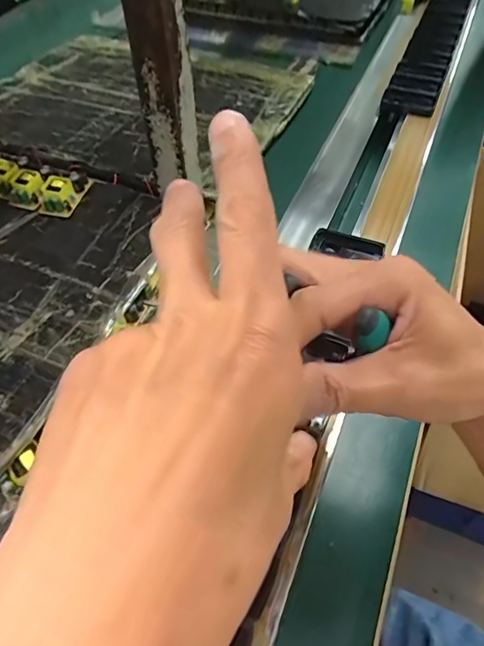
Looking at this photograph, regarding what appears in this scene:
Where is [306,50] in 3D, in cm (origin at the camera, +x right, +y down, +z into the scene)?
(11.3, -47.4, 82.6)

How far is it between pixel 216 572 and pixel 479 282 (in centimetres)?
85.6

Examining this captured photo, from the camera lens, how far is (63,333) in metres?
0.43

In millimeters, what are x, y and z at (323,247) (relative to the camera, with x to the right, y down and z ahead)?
(82, -76, 477)

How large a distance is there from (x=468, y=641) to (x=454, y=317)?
398mm

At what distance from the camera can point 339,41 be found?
835 mm

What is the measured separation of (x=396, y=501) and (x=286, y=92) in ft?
1.95

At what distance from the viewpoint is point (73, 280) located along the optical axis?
0.47 meters

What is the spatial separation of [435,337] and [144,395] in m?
0.14

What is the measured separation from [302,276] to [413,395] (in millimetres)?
77

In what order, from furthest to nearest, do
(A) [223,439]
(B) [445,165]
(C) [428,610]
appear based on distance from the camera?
(B) [445,165] > (C) [428,610] > (A) [223,439]

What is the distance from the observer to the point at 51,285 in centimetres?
46.2

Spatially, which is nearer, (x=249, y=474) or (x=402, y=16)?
(x=249, y=474)

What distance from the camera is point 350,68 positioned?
0.85m

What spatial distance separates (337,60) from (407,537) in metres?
0.95

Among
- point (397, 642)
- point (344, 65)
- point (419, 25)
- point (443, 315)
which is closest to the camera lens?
point (443, 315)

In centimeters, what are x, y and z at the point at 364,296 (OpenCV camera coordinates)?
(5.4, -1.2, 20.9)

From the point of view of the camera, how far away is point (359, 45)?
83.9 centimetres

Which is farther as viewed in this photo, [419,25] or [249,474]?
[419,25]

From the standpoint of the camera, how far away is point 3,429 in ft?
1.21

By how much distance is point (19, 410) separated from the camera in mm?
380

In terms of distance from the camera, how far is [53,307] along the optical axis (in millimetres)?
445

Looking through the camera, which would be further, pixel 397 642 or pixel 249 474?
pixel 397 642
